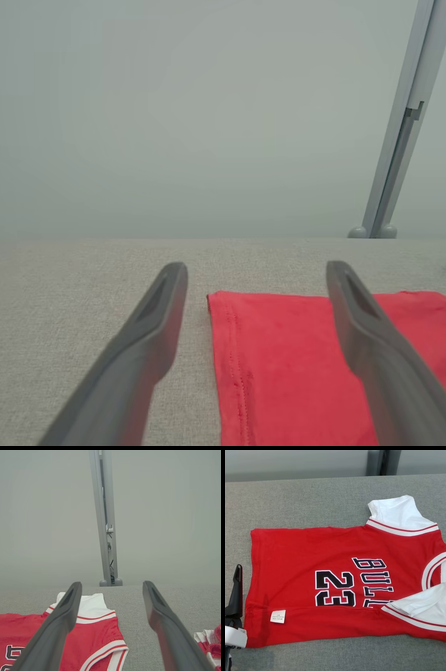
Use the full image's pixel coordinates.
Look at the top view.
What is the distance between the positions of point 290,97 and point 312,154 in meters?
0.114

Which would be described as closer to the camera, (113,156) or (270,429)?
(270,429)

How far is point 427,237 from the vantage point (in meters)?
0.780

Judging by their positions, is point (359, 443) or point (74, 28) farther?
point (74, 28)

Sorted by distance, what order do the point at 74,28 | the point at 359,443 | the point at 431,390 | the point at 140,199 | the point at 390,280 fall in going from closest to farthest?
1. the point at 431,390
2. the point at 359,443
3. the point at 390,280
4. the point at 74,28
5. the point at 140,199

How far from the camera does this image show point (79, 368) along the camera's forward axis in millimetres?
251

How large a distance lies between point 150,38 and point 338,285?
591mm

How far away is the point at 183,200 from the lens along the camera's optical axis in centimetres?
69.9

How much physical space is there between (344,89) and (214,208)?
32.7 cm

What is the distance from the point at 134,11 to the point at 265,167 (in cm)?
32.5

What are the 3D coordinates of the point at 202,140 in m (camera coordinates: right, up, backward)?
(-0.033, 0.149, -0.652)

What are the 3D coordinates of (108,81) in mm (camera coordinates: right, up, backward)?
(-181, 228, -602)

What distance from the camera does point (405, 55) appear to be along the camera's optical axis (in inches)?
23.82

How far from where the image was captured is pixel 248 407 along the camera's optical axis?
21.3cm

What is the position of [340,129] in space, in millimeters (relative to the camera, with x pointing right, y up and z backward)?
(225, 179, -655)

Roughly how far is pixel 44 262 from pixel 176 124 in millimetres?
347

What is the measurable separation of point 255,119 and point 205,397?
515 millimetres

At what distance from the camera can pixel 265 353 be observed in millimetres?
249

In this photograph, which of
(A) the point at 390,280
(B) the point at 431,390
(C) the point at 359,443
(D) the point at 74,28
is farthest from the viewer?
(D) the point at 74,28

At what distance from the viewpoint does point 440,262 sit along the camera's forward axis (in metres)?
0.381

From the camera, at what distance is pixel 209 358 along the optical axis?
0.257m

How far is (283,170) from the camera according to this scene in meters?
0.684

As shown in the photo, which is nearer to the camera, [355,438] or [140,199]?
[355,438]
